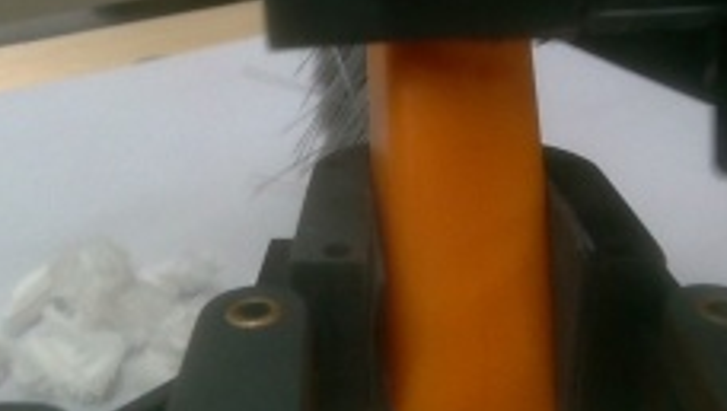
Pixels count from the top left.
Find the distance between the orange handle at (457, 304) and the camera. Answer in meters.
0.084
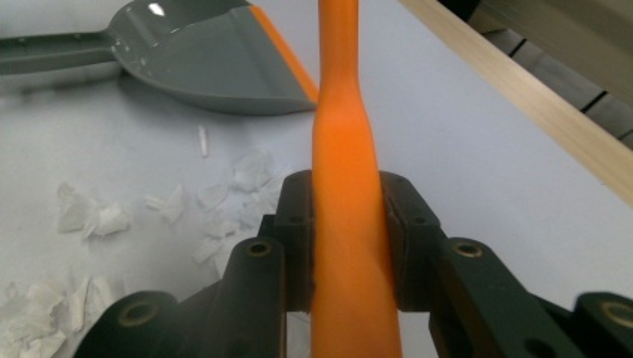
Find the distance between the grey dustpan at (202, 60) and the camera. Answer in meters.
0.295
